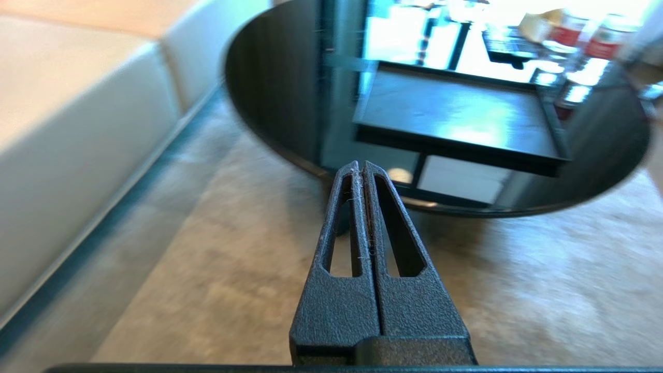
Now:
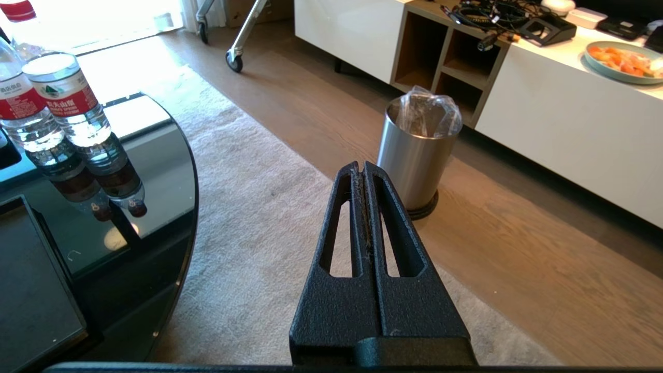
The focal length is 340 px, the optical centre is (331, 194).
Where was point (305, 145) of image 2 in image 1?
hidden
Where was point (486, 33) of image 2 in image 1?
out of view
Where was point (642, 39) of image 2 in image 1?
out of view
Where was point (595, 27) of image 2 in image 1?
out of view
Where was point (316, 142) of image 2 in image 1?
hidden
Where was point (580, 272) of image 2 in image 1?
out of view
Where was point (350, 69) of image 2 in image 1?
hidden
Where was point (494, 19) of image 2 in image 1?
out of view
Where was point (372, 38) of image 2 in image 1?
hidden
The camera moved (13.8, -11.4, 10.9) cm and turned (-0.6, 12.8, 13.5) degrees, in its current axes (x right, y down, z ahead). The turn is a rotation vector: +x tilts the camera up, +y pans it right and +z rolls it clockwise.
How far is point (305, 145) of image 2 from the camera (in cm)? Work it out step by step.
Match in image 1: hidden, so can't triangulate
Depth by eye ~ 124.7 cm
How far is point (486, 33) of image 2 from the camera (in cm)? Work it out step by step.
Match in image 1: out of view, so can't triangulate
Depth by eye ~ 96.5 cm
